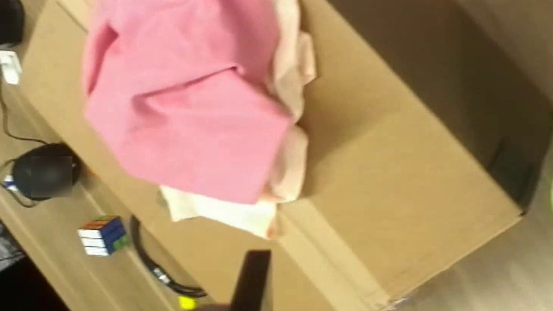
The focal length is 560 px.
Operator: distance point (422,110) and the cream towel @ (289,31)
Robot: They're about 12.3 cm apart.
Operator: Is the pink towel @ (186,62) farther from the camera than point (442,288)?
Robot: no
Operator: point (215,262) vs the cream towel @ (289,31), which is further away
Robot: Point (215,262) is more distant.
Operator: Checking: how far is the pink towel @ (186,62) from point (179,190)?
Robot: About 14.5 cm apart.
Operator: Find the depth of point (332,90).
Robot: It's 47.0 cm away.
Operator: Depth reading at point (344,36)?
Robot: Approximately 44.6 cm.
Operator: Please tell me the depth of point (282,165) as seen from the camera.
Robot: Approximately 48.6 cm.
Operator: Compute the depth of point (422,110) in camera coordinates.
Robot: Approximately 43.6 cm.
